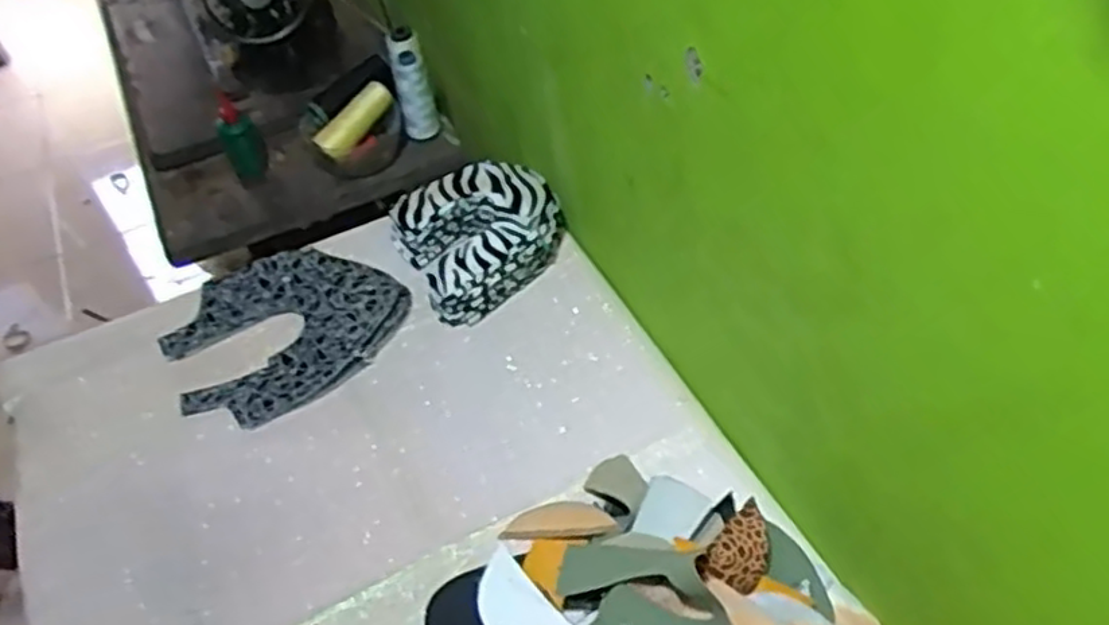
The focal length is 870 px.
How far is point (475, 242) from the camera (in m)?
0.91
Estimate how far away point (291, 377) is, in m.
0.88
